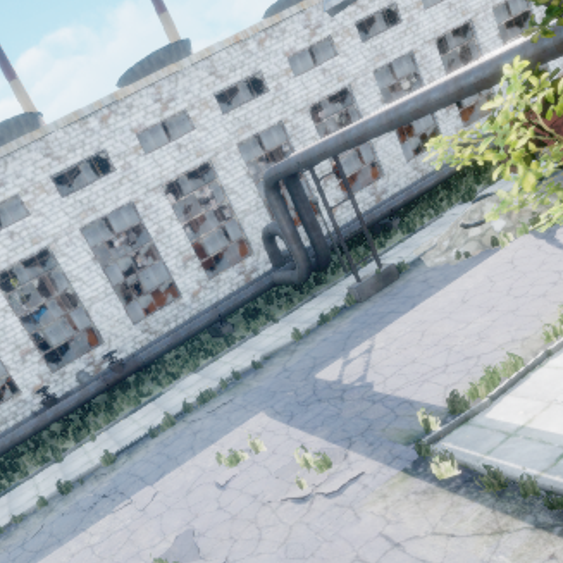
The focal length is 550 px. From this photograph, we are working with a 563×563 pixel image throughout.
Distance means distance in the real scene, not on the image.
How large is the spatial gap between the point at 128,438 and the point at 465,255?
488 inches

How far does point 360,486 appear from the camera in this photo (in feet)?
32.1

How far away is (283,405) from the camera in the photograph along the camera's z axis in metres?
14.4

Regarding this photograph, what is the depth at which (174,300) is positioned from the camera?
89.2 ft

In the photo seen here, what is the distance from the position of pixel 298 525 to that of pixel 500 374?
492 centimetres

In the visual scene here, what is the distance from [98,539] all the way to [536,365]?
9915 millimetres

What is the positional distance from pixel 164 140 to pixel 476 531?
4216 cm

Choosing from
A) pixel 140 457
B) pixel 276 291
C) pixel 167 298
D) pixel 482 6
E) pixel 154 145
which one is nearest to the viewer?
pixel 140 457

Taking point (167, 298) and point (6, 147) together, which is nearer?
point (6, 147)

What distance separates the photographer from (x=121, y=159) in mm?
26097

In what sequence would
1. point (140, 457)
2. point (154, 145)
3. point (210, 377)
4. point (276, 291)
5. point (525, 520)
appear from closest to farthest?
point (525, 520)
point (140, 457)
point (210, 377)
point (276, 291)
point (154, 145)

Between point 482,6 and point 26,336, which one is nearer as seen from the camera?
point 26,336

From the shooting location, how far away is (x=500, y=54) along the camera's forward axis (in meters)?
12.6

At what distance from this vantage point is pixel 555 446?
8917 mm

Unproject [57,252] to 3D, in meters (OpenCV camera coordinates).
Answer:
(-10.26, -1.34, 24.43)

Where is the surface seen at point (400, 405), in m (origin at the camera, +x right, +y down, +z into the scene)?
(2.45, 2.69, 12.00)

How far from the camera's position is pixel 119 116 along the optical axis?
26.2m

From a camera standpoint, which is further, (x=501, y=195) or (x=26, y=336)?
(x=26, y=336)

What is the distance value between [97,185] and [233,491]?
1839 cm

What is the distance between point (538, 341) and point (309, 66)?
4497 cm

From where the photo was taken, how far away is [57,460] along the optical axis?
1751 cm

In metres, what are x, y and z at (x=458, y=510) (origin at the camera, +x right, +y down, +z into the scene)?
(2.60, 3.44, 8.30)

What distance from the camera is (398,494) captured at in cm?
915
